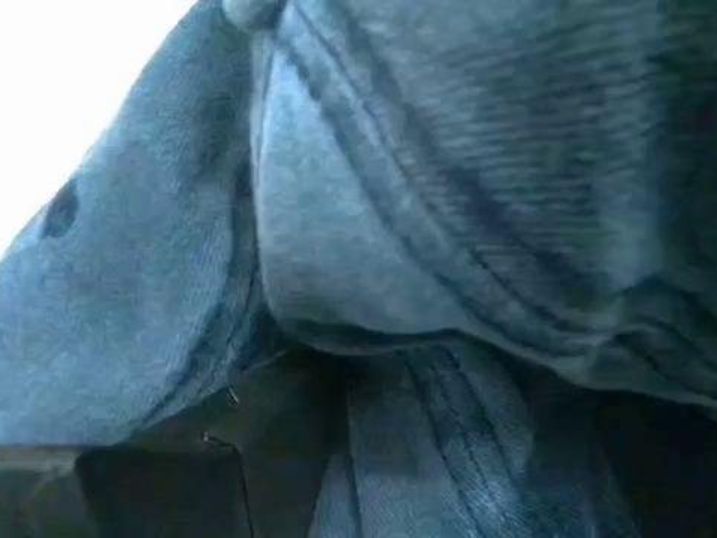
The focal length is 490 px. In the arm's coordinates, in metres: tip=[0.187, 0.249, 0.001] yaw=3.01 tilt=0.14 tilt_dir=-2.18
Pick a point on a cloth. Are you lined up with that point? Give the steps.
Cloth: pixel (439, 404)
Going straight down, the gripper lands at: (465, 358)
Gap right in the image ≈ -0.008 m
Gap up in the image ≈ -0.002 m
Image right, in the arm's axes = (cos(yaw), sin(yaw)) = (cos(3.01), sin(3.01)) = (-0.991, 0.131)
Image up, in the arm's axes = (-sin(yaw), cos(yaw)) = (-0.131, -0.991)
Move = gap right × image right + gap up × image up = -0.008 × (-0.991, 0.131) + (-0.002) × (-0.131, -0.991) = (0.008, 0.001) m
New position = tip + move = (0.187, 0.249) + (0.008, 0.001) = (0.195, 0.250) m
Length of the move = √(0.008² + 0.001²) = 0.008 m
Lined up (within 0.02 m)? 0.008 < 0.02, so yes
